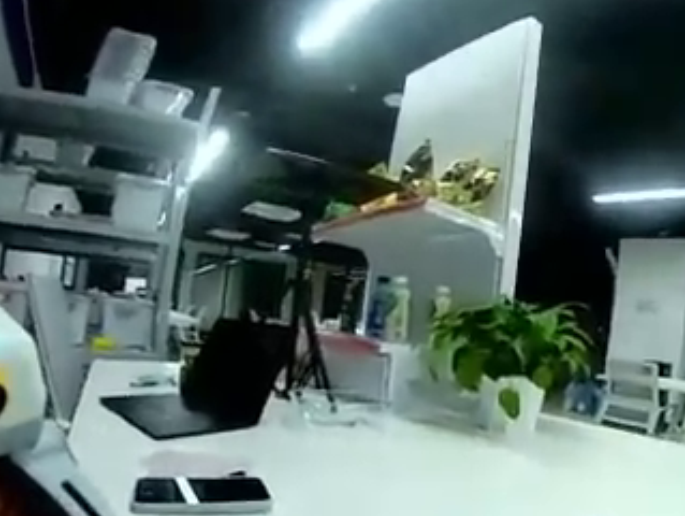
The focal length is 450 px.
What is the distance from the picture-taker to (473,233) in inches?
48.10

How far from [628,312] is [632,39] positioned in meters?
3.722

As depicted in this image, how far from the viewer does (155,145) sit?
95.00 inches

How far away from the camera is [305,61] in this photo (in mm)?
3184

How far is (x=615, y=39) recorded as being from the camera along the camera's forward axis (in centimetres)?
200.8

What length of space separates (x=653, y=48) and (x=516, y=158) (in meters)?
1.588

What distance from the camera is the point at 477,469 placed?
0.632m

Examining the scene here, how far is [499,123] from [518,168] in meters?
0.187

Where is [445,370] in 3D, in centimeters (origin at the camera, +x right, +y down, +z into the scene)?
(23.5, 26.0, 100.2)

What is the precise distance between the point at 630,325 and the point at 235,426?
5.141 m

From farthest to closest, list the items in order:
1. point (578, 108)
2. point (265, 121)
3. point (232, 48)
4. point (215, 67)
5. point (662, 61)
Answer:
point (265, 121) → point (215, 67) → point (232, 48) → point (578, 108) → point (662, 61)

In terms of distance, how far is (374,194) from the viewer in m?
1.243

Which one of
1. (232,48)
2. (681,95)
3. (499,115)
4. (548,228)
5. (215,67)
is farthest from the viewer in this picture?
(548,228)

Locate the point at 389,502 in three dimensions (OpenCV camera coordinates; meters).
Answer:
(0.045, 0.294, 0.495)

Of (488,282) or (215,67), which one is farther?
(215,67)

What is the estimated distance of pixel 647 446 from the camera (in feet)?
2.546

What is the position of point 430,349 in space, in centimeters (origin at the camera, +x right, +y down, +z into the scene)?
(20.5, 21.4, 103.4)

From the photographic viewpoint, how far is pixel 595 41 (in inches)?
82.63

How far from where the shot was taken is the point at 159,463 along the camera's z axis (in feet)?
1.730

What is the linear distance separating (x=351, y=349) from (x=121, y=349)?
153.0cm

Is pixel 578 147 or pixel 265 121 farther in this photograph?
pixel 265 121

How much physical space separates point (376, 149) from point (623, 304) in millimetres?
3396
